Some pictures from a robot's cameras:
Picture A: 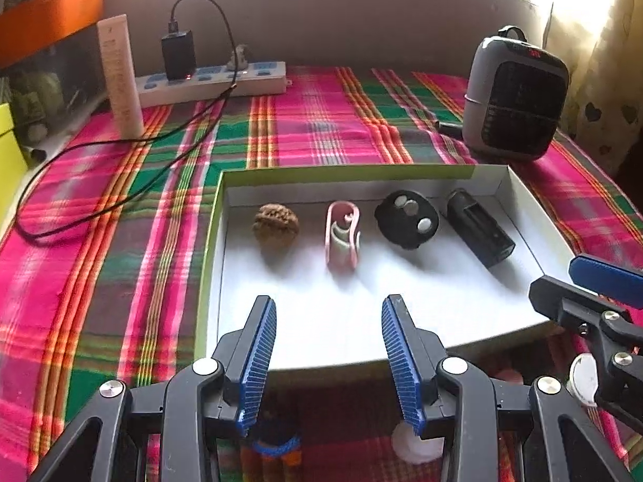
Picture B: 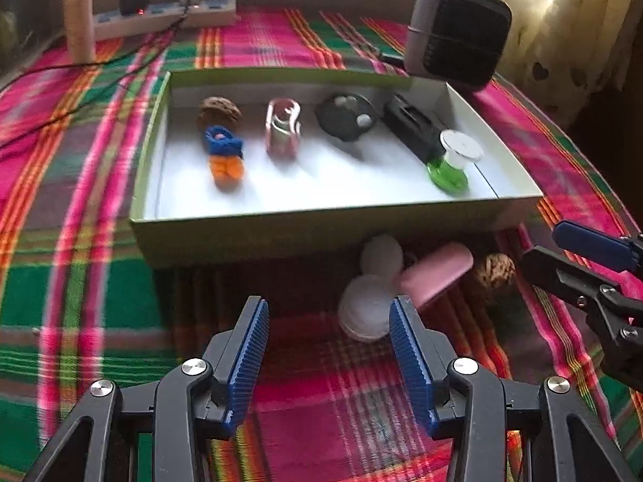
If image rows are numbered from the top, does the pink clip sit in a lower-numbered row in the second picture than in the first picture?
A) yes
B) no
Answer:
A
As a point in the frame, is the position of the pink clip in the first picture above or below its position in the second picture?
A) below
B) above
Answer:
A
